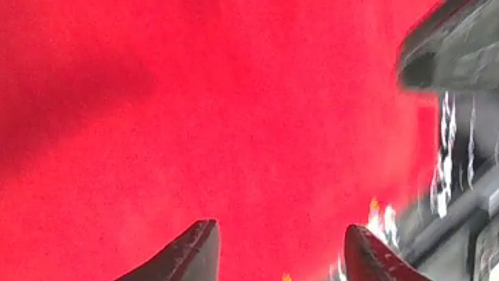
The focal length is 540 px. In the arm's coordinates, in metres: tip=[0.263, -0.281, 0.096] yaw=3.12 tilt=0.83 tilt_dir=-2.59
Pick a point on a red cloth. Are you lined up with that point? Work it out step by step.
Red cloth: pixel (118, 37)
Spot straight below the gripper: (155, 157)
Offset right in the image ≈ -0.007 m
Offset up in the image ≈ 0.044 m
Image right, in the arm's axes = (cos(yaw), sin(yaw)) = (cos(3.12), sin(3.12)) = (-1.000, 0.022)
Image up, in the arm's axes = (-sin(yaw), cos(yaw)) = (-0.022, -1.000)
Move = offset right * image right + offset up * image up = -0.007 * (-1.000, 0.022) + 0.044 * (-0.022, -1.000) = (0.006, -0.044) m
Goal = tip + move = (0.263, -0.281) + (0.006, -0.044) = (0.269, -0.325) m
Length of the move = sqrt(0.006^2 + (-0.044)^2) = 0.044 m
Lined up (within 0.02 m)? 0.044 >= 0.02, so no
